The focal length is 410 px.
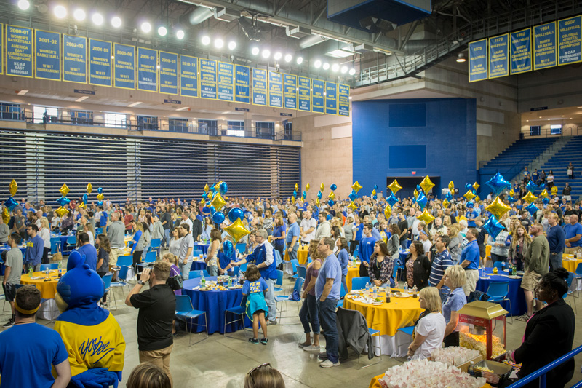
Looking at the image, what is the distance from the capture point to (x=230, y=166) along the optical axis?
27.0 metres

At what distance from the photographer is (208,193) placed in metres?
17.9

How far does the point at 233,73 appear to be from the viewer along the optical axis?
16266mm

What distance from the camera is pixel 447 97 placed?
25.7 meters

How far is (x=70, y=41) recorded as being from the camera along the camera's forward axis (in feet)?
42.2

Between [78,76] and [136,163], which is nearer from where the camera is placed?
[78,76]

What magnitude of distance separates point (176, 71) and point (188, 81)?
1.75 ft

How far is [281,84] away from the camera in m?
17.7

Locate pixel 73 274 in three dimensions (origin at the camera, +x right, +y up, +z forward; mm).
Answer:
(-1613, -600, 3061)

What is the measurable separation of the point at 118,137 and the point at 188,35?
7721 millimetres

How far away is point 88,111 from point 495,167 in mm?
23888

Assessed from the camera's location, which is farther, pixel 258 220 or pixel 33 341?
pixel 258 220

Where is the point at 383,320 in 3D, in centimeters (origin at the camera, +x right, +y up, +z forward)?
(132, -180, 586)

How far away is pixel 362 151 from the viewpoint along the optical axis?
27.0 m

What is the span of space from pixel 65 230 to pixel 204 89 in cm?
693

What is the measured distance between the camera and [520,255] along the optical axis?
812 cm

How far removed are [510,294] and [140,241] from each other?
8.10 meters

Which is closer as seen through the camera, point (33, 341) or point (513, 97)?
point (33, 341)

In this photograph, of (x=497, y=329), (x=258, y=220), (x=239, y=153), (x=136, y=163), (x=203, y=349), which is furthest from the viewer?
(x=239, y=153)

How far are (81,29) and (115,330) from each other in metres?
17.4

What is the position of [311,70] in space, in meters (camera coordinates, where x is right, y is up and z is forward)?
(1.17, 7.26, 24.19)

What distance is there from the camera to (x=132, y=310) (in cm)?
834

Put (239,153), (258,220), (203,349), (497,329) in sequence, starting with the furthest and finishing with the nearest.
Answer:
(239,153)
(258,220)
(203,349)
(497,329)
